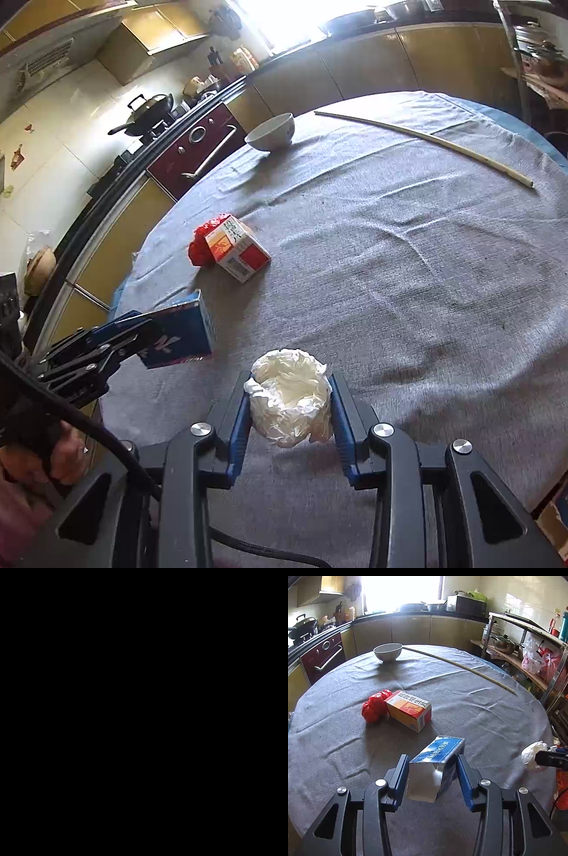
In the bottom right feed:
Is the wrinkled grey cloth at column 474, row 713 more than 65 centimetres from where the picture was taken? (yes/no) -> No.
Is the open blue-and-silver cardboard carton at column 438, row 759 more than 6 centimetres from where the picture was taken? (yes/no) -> Yes.
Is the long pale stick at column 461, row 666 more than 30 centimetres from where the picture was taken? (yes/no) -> Yes.
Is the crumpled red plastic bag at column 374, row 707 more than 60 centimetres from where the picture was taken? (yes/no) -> No.
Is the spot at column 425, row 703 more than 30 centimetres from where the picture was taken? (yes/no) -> No.
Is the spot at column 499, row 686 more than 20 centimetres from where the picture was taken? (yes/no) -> Yes.
